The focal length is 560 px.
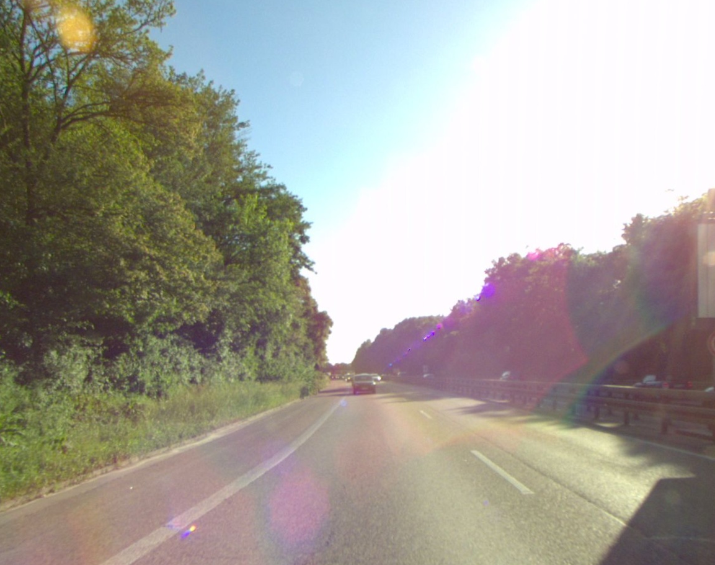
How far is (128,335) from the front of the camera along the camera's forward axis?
68.6 ft

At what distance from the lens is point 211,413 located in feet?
59.0

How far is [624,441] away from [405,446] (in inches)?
189

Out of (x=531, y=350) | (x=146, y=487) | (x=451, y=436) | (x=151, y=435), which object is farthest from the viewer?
(x=531, y=350)

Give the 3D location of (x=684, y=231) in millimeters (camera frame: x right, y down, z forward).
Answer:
(24167, -3567, 41905)

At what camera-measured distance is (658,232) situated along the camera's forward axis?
162 feet

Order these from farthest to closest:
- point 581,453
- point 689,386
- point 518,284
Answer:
point 518,284 → point 689,386 → point 581,453

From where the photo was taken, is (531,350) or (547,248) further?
(547,248)

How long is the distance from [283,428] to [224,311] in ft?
41.8

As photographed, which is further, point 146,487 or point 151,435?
point 151,435

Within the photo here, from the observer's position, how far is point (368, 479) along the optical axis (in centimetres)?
849

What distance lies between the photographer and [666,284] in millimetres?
37219

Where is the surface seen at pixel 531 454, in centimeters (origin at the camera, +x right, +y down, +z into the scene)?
(341, 334, 1045)

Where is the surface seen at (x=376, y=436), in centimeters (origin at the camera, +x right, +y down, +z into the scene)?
(54, 410, 1449)

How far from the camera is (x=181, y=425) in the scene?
15.2 m

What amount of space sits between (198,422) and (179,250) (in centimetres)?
504

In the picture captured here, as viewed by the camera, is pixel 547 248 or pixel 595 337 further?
pixel 547 248

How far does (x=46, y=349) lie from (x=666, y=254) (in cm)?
3936

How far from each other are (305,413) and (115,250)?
36.6 feet

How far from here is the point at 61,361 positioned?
51.3 ft

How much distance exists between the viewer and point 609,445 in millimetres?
11095

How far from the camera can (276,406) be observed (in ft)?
91.3

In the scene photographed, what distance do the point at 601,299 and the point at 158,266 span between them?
46.0 meters
